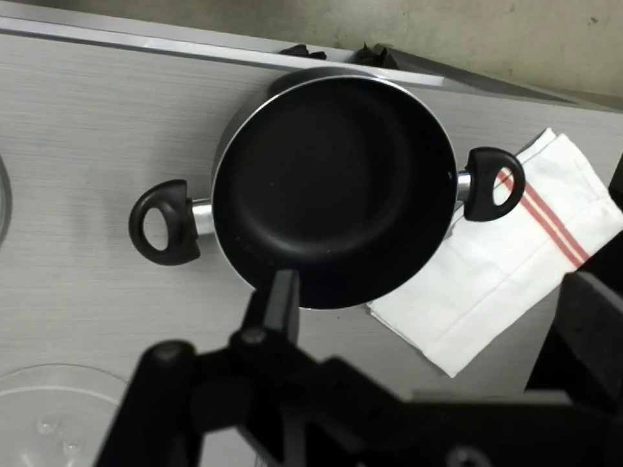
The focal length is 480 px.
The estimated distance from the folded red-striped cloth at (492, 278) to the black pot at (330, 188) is 267 millimetres.
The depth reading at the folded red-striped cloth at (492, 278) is 634 millimetres.
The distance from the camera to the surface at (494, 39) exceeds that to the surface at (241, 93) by 903 millimetres.
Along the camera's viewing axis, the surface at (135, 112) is 486 millimetres out.
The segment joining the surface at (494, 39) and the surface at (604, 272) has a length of 961 millimetres.
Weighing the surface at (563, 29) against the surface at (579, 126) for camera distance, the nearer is the surface at (579, 126).
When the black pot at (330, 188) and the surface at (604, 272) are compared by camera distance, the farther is the surface at (604, 272).
